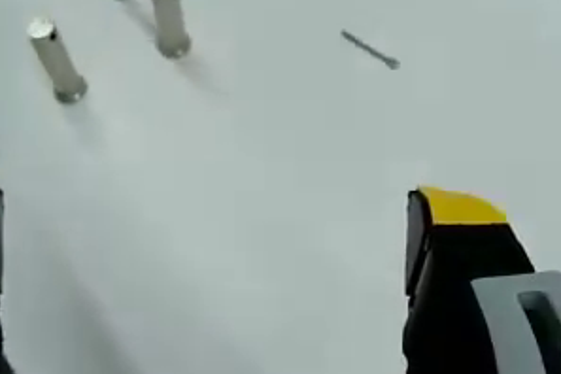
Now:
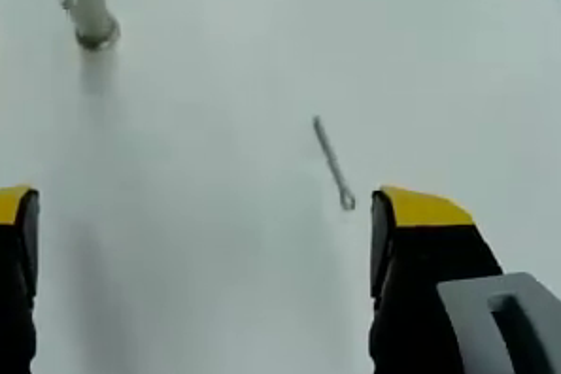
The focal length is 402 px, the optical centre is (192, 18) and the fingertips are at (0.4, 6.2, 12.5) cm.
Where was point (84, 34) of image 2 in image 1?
[174, 45]
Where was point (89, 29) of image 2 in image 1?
[179, 36]
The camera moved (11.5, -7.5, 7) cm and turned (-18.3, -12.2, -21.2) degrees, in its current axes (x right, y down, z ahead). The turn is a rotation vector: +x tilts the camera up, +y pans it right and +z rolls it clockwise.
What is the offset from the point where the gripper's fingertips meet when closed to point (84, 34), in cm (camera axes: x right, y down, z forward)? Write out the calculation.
In image 1: (174, 45)
Lens distortion: small
With the camera's turn undone = (174, 45) rotated by (18.3, 12.2, 21.2) degrees = (275, -76)
Shift in x = 275 - 84 = 191 px
Pixels from centre = 275 - 192 = 83 px
Depth = (focal length * move right - pixels from centre * move ahead) / shift = (402 * 11.5 - 83 * 7) / 191 = (4623 - 581) / 191 = 4042 / 191 = 21.2 cm
Right of the camera ≈ -5.9 cm
Down from the camera ≈ 0.9 cm
From the fingertips = (right, down, depth) - fingertips = (-5.9, 0.9, 21.2) - (0.4, 6.2, 12.5) = (-6.3, -5.3, 8.7) cm
If I closed now, would that point be between the fingertips? no
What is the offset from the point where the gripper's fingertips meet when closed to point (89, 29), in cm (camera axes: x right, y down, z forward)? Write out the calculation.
In image 1: (179, 36)
Lens distortion: small
With the camera's turn undone = (179, 36) rotated by (18.3, 12.2, 21.2) degrees = (284, -83)
Shift in x = 284 - 89 = 195 px
Pixels from centre = 284 - 192 = 92 px
Depth = (focal length * move right - pixels from centre * move ahead) / shift = (402 * 11.5 - 92 * 7) / 195 = (4623 - 644) / 195 = 3979 / 195 = 20.4 cm
Right of the camera = (x - centre x) * depth / focal length = (89 - 192) * 20.4 / 402 = -5.2 cm
Down from the camera = (y - centre y) * depth / focal length = (29 - 18) * 20.4 / 402 = 0.6 cm
From the fingertips = (right, down, depth) - fingertips = (-5.2, 0.6, 20.4) - (0.4, 6.2, 12.5) = (-5.6, -5.6, 7.9) cm
If I closed now, would that point be between the fingertips? no
